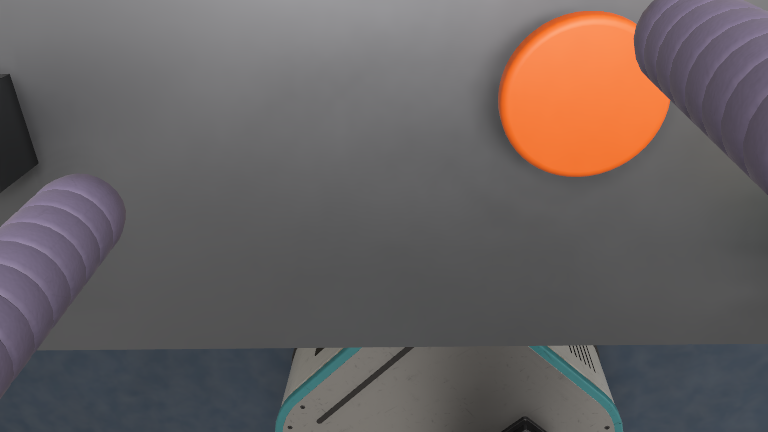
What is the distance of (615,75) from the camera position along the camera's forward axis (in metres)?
0.288

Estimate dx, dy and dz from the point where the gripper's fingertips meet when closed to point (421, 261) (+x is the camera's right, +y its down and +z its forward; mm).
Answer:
(16, 17, 237)

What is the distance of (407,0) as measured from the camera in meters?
0.311

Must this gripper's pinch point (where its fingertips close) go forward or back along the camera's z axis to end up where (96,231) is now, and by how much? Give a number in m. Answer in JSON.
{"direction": "back", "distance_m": 0.022}

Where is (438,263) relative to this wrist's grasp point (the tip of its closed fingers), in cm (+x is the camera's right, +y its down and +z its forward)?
(2.6, 1.8, 23.7)

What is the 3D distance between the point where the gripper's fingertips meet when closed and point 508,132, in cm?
17.8

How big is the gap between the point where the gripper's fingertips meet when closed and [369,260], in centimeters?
24.0

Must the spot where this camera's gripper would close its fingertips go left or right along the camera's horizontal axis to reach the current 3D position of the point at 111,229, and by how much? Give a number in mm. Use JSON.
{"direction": "left", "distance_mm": 57}

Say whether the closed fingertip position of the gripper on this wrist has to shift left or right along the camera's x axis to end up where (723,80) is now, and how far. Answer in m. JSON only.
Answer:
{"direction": "right", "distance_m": 0.035}

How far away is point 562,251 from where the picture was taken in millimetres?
370

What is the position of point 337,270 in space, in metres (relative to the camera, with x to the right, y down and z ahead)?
(-0.027, 0.032, 0.384)

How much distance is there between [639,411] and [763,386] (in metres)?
0.253

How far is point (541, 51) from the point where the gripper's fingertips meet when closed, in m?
0.177

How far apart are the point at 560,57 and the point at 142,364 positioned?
1350mm

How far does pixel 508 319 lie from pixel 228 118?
0.199m

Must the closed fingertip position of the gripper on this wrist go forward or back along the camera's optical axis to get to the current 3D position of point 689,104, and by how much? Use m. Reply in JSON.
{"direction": "back", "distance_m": 0.053}

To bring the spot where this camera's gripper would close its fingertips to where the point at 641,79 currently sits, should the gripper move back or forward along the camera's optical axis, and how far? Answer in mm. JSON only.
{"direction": "forward", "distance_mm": 148}

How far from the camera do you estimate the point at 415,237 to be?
37.1 cm

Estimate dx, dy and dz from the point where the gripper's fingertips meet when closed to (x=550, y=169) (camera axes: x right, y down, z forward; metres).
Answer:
(0.073, -0.031, 0.170)

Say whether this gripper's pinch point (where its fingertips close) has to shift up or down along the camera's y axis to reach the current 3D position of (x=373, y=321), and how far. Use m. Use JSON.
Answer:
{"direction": "down", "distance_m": 0.055}
